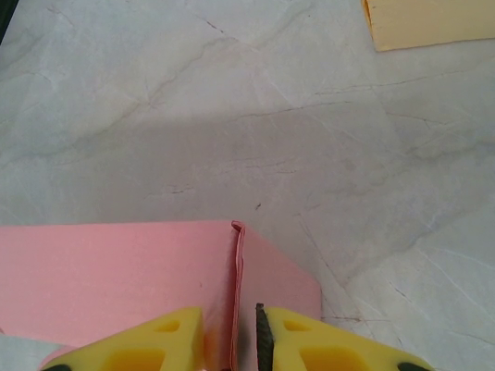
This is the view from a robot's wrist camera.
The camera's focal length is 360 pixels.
distance, fingertips to the box at (74, 271): 5.7 cm.
